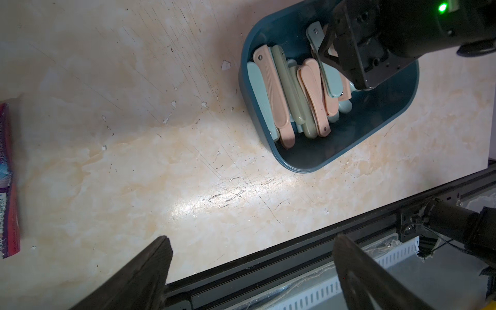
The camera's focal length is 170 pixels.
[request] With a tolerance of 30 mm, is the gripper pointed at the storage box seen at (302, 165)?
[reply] nope
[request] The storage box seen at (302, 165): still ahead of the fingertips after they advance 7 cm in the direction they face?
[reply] yep
